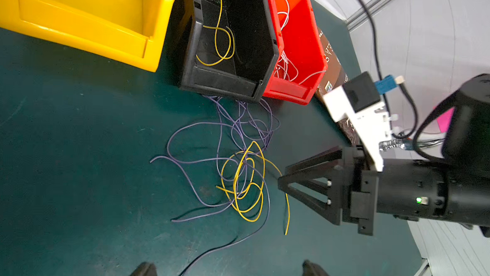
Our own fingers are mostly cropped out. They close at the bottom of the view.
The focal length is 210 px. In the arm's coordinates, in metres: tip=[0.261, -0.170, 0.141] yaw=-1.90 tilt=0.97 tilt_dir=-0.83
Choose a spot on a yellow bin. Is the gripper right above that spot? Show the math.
Yellow bin: pixel (46, 0)
Where the gripper would land: (148, 254)
Gap right in the image: about -0.110 m
Gap up in the image: about 0.175 m
Image right, in the arm's axes = (cos(yaw), sin(yaw)) = (cos(-1.90), sin(-1.90)) = (-0.323, -0.946)
Image up, in the arm's axes = (-sin(yaw), cos(yaw)) = (0.946, -0.323)
Move = gap right * image right + gap up * image up = -0.110 * (-0.323, -0.946) + 0.175 * (0.946, -0.323) = (0.201, 0.048) m
Target = tip + move = (0.261, -0.170) + (0.201, 0.048) = (0.462, -0.122) m
Length of the move = sqrt(0.201^2 + 0.048^2) = 0.207 m
Lined up (within 0.02 m)? 0.207 >= 0.02, so no
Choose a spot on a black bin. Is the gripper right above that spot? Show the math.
Black bin: pixel (237, 78)
Where the gripper would land: (148, 254)
Gap right in the image: about 0.073 m
Gap up in the image: about 0.188 m
Image right, in the arm's axes = (cos(yaw), sin(yaw)) = (cos(-1.90), sin(-1.90)) = (-0.323, -0.946)
Image up, in the arm's axes = (-sin(yaw), cos(yaw)) = (0.946, -0.323)
Move = gap right * image right + gap up * image up = 0.073 * (-0.323, -0.946) + 0.188 * (0.946, -0.323) = (0.154, -0.130) m
Target = tip + move = (0.261, -0.170) + (0.154, -0.130) = (0.415, -0.300) m
Length of the move = sqrt(0.154^2 + (-0.130)^2) = 0.202 m
Lined up (within 0.02 m)? 0.202 >= 0.02, so no
